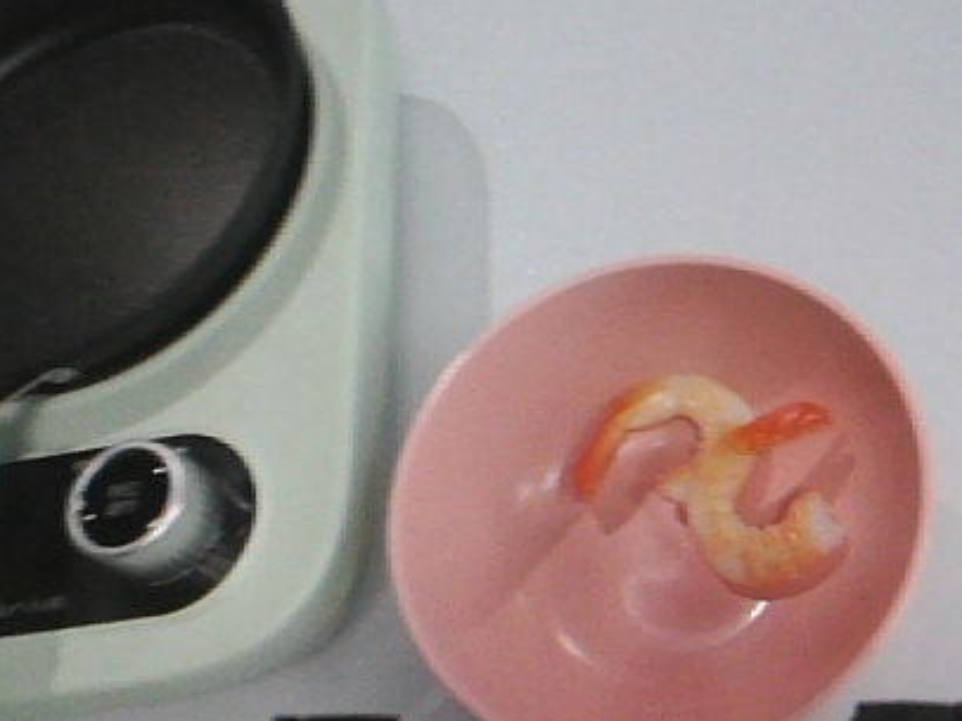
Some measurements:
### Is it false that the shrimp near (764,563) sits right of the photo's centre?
No.

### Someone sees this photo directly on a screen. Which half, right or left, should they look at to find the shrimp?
Right.

